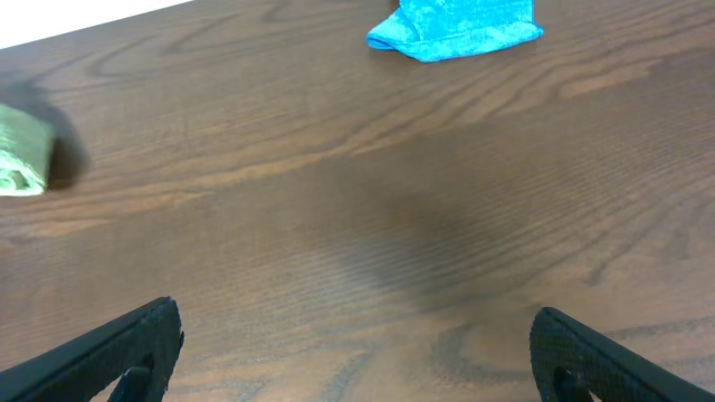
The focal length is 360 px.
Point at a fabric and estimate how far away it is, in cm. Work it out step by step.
Location: (436, 29)
Edges: (370, 31), (542, 31)
Size in pixels = 542 - 370 = 172 px
True size ≈ 19.1 cm
Distance = focal length * true size / size in pixels = 360 * 19.1 / 172 = 40.0 cm
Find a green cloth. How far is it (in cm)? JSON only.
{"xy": [36, 140], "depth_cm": 38.7}
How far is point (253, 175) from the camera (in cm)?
36.3
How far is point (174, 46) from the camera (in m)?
0.48
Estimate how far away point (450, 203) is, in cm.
32.5
